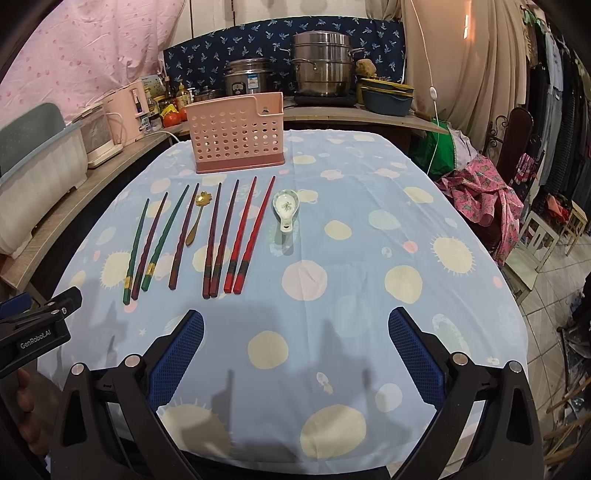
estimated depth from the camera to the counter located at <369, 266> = 23.8 centimeters.
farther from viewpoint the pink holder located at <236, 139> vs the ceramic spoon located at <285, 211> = The pink holder.
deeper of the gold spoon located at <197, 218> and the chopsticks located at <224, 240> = The gold spoon.
